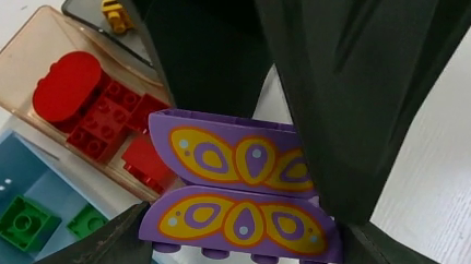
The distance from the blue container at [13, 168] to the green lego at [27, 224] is 0.048 m.
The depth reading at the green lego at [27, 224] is 0.328 m.
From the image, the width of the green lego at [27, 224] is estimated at 0.037 m.
